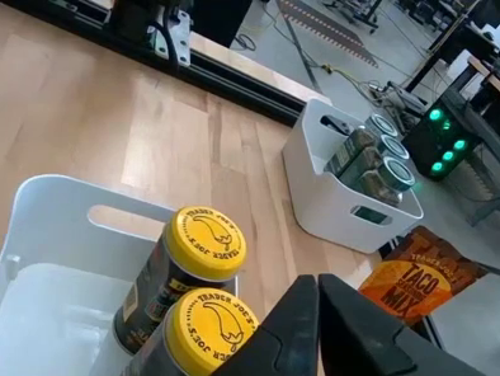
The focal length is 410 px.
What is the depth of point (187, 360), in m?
0.18
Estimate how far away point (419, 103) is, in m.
4.73
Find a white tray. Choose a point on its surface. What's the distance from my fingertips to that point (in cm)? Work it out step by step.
Where the fingertips would meet: at (312, 298), depth ≈ 10.9 cm
White tray: at (326, 202), depth ≈ 46.1 cm
Forward = object depth - fingertip depth = 46.1 - 10.9 = 35.2 cm
Right of the fingertips ≈ 5.0 cm
Down from the fingertips ≈ -4.7 cm
Total distance = √(forward² + right² + down²) = √(35.2² + 5.0² + (-4.7)²) = 35.9 cm
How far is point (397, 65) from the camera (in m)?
5.20
